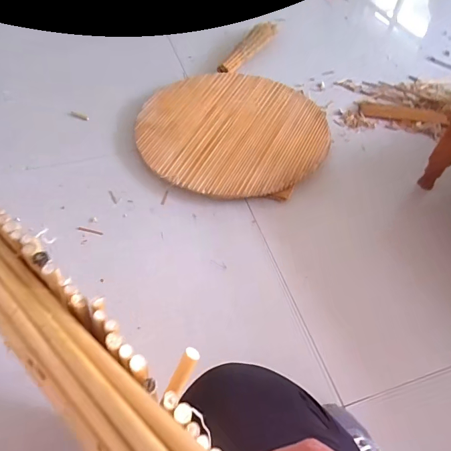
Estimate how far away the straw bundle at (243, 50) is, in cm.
141.5
